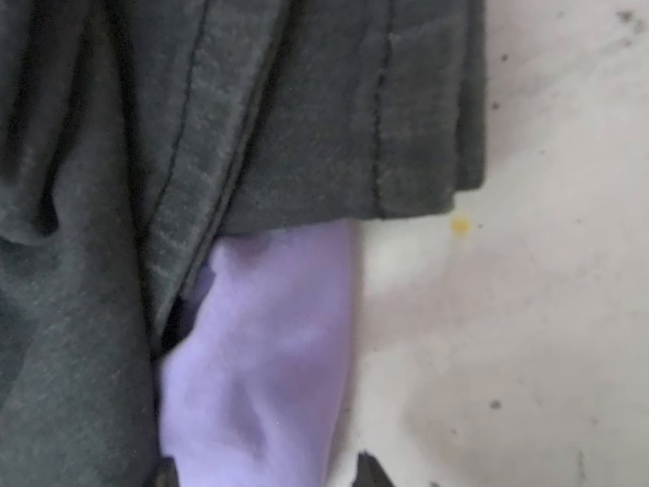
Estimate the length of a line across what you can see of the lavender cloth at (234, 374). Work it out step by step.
Real size ≈ 4.4 cm
Opposite edges: (164, 358), (341, 399)
Size in the image = √((341 - 164)² + (399 - 358)²) = 182 px
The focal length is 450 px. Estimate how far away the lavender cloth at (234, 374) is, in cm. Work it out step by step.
Distance from the camera = focal length · real size / size in the image = 450 · 4.4 / 182 = 10.9 cm
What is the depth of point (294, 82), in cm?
8.9
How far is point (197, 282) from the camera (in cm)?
10.6
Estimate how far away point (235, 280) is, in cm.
10.5
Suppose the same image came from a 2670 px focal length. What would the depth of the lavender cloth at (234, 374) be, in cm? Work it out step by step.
Distance from the camera = focal length · real size / size in the image = 2670 · 4.4 / 182 = 64.5 cm
